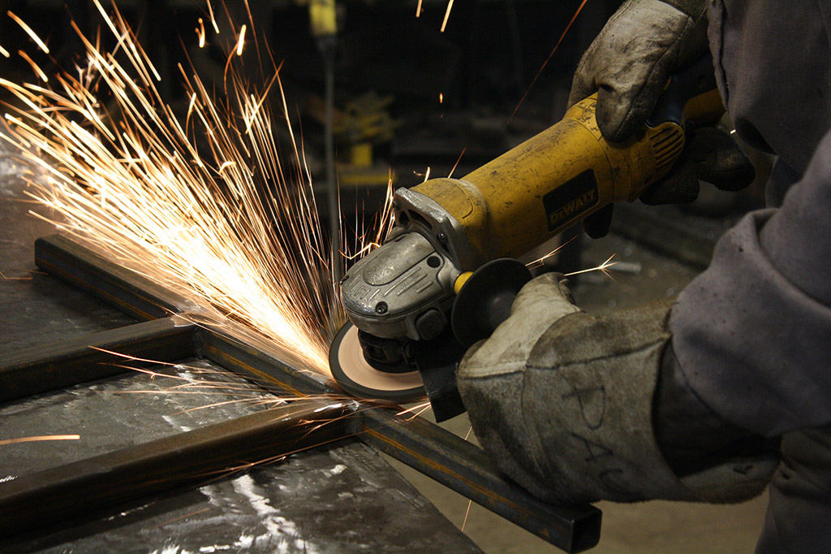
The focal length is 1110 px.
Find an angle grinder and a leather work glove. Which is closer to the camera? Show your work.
Angle grinder: pixel (488, 227), depth ≈ 104.0 cm
Leather work glove: pixel (598, 408), depth ≈ 82.2 cm
Depths: 82.2 < 104.0
Answer: leather work glove
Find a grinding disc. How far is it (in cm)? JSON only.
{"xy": [368, 374], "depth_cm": 108.1}
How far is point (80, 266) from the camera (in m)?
1.267
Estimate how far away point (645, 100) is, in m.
1.086
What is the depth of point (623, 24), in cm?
110.5
